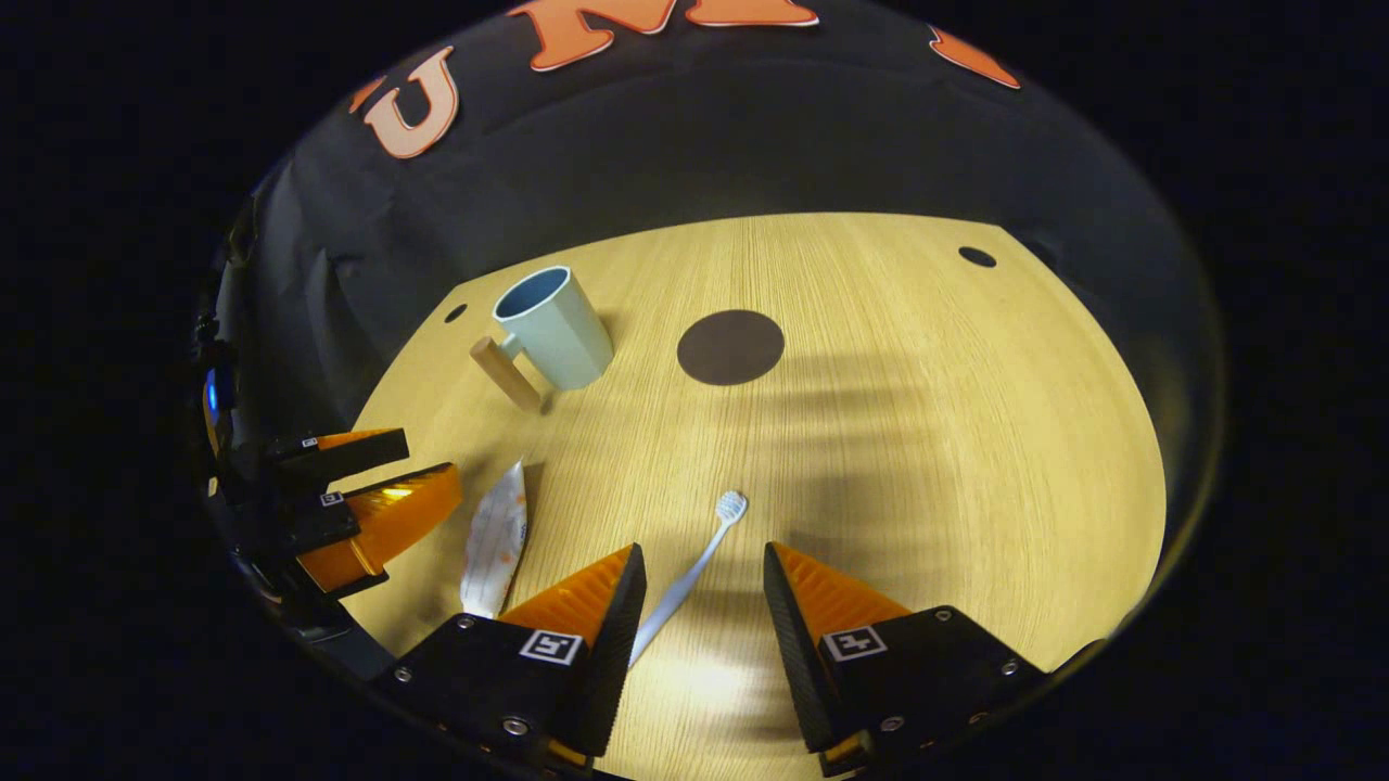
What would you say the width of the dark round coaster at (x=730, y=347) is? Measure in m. ~0.09 metres.
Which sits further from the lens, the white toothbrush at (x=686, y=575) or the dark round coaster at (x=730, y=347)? The dark round coaster.
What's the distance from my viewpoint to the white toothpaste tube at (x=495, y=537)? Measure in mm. ~196 millimetres.
